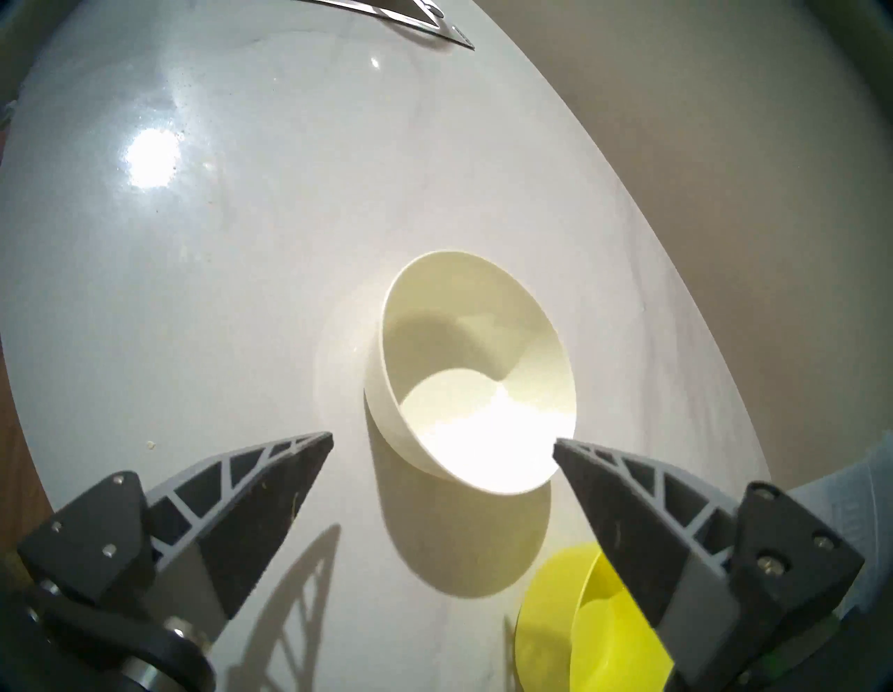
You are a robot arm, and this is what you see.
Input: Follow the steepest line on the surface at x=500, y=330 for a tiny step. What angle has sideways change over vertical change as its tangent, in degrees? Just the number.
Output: 8
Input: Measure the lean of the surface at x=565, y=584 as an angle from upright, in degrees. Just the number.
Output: 16
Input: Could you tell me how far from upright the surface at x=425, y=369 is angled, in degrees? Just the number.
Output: 82
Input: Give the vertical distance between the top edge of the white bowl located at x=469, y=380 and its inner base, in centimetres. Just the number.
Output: 4.5
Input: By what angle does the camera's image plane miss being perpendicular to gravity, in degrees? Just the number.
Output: 43
